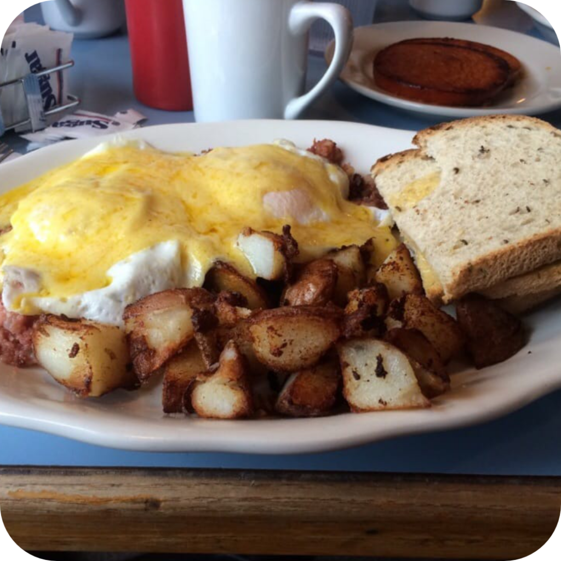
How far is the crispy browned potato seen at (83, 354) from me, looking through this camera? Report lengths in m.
That's 0.337 m.

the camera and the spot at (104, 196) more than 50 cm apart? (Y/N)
N

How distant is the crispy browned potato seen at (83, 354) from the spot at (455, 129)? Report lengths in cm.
Best guess: 19.3 cm.

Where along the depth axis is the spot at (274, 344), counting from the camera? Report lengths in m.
The spot at (274, 344) sits about 0.331 m away.

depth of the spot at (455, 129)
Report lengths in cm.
I'd say 42.9 cm.

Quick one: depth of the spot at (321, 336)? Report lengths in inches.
Its depth is about 13.0 in.

